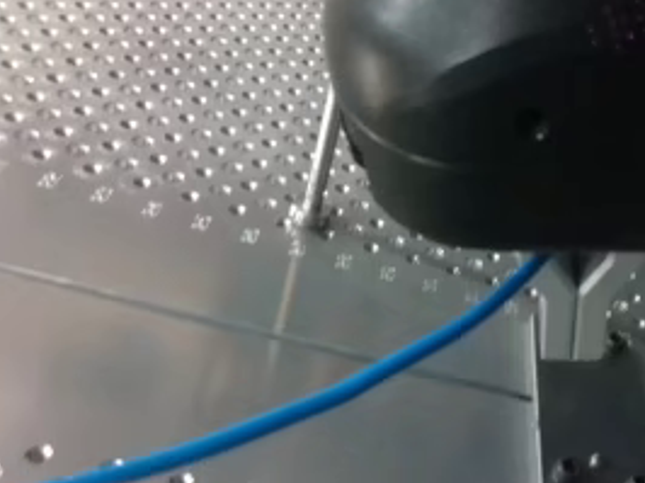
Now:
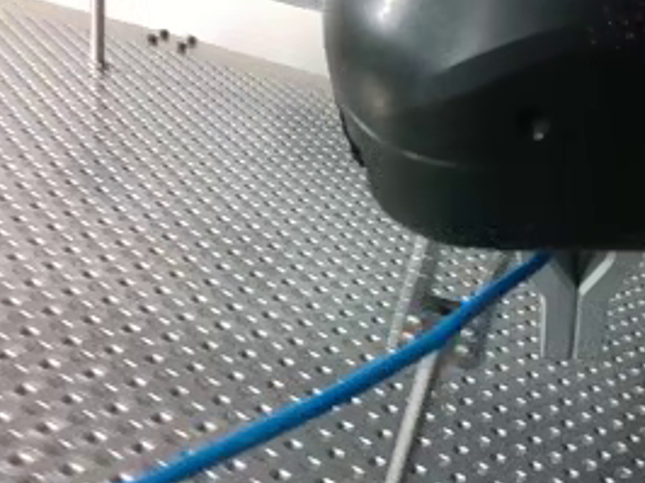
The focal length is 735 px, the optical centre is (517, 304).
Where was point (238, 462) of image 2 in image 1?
[173, 136]
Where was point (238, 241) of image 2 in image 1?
out of view
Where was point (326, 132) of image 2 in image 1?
out of view
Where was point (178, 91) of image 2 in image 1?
out of view
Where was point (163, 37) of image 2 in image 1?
out of view
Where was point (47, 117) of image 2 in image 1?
out of view
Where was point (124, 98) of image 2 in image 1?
out of view
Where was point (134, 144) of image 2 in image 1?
out of view
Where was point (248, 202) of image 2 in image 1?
out of view
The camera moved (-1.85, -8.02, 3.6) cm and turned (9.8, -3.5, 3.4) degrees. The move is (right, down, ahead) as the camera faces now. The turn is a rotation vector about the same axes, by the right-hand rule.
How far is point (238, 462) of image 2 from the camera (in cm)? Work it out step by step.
Match in image 1: (173, 136)
Lens distortion: small
Without the rotation = (173, 136) rotated by (-9.8, 3.5, -3.4) degrees = (228, 285)
Shift in y = 285 − 462 = -177 px
Pixels from centre = 285 − 304 = -19 px
Depth = (focal length × move down − pixels from centre × move ahead) ÷ shift = (735 × (-8.02) − (-19) × 3.6) ÷ (-177) = (-5894.7 − (-68.4)) ÷ (-177) = -5826.3 ÷ (-177) = 32.9 cm
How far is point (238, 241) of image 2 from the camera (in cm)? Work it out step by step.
Match in image 1: out of view, so can't triangulate
Depth by eye ≈ 48.9 cm
